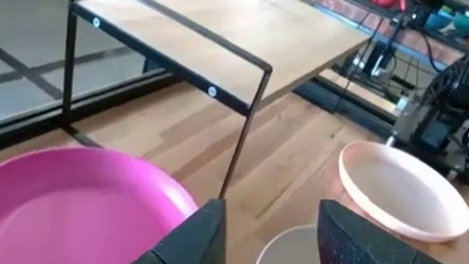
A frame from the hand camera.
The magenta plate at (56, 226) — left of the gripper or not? Yes
